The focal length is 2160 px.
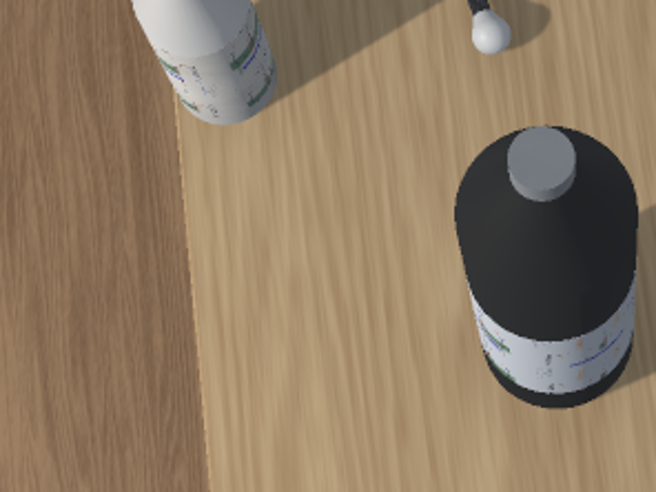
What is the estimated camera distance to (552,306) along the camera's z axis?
1.026 metres

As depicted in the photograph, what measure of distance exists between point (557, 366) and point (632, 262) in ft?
0.346

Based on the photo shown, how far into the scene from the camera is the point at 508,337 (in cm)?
110.6

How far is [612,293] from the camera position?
1050 mm

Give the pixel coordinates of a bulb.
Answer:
(488, 27)

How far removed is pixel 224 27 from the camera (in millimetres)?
1191

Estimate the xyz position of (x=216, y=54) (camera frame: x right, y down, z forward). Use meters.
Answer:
(-0.062, -0.106, 1.211)

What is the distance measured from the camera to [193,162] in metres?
1.307

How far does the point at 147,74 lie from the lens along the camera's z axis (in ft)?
7.057

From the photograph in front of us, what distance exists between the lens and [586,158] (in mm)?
994

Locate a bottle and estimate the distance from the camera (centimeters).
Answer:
(202, 27), 118.4 centimeters

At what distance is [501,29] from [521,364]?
0.771ft

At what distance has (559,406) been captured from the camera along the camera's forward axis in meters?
1.230

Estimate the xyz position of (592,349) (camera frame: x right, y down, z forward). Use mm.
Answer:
(137, 54, 1122)
